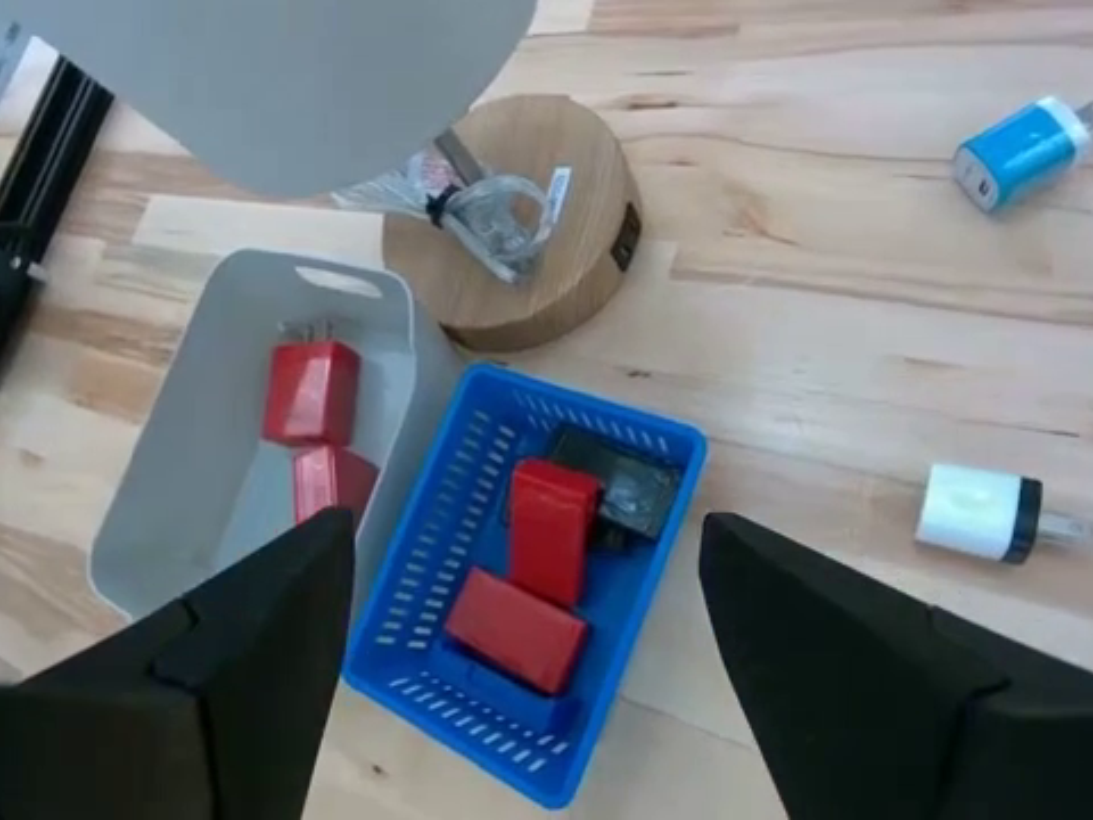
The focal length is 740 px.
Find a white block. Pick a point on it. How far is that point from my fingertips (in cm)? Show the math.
Where the fingertips would meet: pixel (532, 538), depth ≈ 10.9 cm
White block: pixel (982, 511), depth ≈ 26.3 cm
Forward = object depth - fingertip depth = 26.3 - 10.9 = 15.4 cm
Right of the fingertips ≈ 17.7 cm
Down from the fingertips ≈ 1.7 cm
Straight-line distance = √(forward² + right² + down²) = √(15.4² + 17.7² + 1.7²) = 23.5 cm
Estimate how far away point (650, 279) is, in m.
0.378
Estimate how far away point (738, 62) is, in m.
0.393
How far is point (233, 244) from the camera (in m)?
0.528
